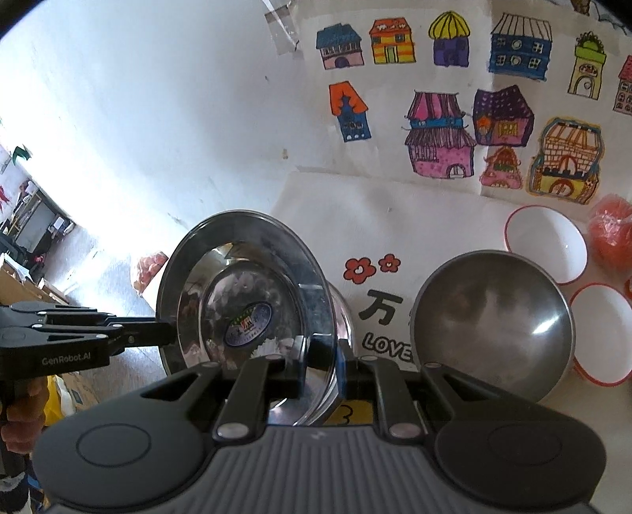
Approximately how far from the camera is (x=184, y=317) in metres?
0.197

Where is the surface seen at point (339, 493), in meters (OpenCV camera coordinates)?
(0.003, 0.036, 0.038)

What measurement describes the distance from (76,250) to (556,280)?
3381 millimetres

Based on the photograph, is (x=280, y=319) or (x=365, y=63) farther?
(x=365, y=63)

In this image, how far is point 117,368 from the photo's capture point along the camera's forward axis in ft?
4.017

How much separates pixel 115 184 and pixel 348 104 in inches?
36.38

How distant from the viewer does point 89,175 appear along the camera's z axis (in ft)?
2.838

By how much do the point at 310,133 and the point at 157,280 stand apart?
3.683 ft

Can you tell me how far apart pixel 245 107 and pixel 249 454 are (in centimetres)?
39.8

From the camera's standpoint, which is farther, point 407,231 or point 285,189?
point 285,189

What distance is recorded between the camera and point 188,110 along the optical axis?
1.245 ft

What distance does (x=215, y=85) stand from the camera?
0.318m

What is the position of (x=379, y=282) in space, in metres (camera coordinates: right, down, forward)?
(0.056, 0.008, 0.272)

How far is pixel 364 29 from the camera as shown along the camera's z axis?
191mm

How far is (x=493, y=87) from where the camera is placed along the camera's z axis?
18.1 centimetres

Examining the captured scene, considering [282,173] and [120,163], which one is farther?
[120,163]

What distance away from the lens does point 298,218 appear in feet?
1.157
